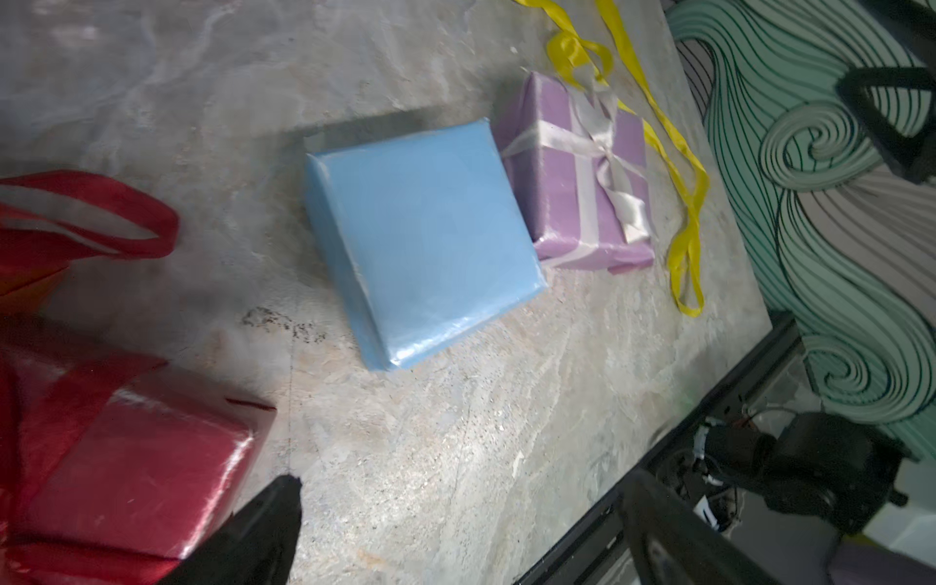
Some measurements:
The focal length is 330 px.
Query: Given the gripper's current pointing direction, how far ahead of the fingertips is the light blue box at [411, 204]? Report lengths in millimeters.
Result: Roughly 153 mm
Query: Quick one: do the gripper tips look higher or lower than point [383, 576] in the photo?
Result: Higher
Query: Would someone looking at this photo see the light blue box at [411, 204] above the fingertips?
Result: Yes
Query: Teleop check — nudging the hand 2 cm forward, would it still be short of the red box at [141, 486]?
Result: Yes
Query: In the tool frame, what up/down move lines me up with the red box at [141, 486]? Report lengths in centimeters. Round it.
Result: 5 cm down
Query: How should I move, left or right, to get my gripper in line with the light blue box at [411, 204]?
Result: Left
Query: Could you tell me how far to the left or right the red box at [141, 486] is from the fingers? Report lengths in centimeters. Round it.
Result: 14 cm to the left
